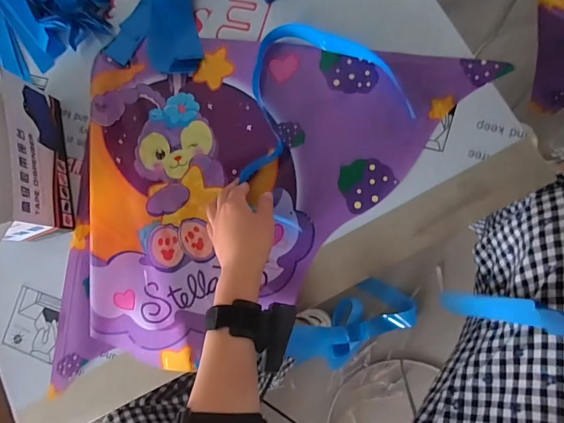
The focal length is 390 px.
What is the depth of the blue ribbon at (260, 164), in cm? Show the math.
Opposite edges: (240, 182), (373, 51)
Real size ≈ 25.5 cm
Apparent size = √((373 - 240)² + (182 - 51)²) = 187 px
Distance = focal length × real size / apparent size = 390 × 25.5 / 187 = 53.2 cm
